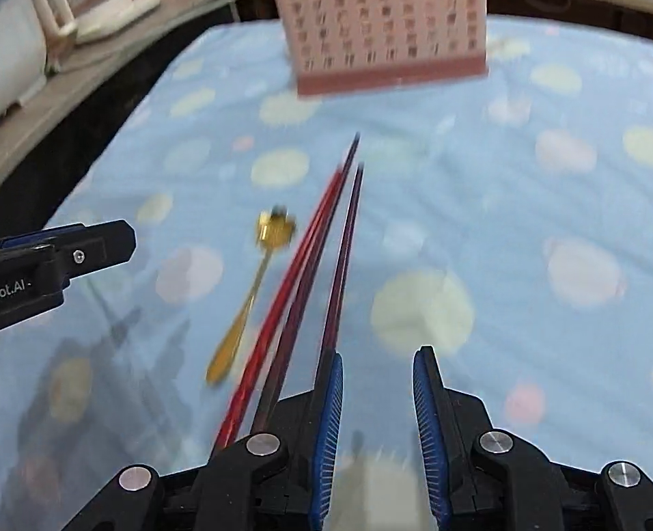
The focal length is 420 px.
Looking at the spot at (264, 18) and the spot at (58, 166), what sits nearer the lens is the spot at (58, 166).
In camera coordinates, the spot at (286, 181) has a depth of 0.308 m.
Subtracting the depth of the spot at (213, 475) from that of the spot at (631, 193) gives 0.160 m.
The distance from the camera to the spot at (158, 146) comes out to 0.391 m.
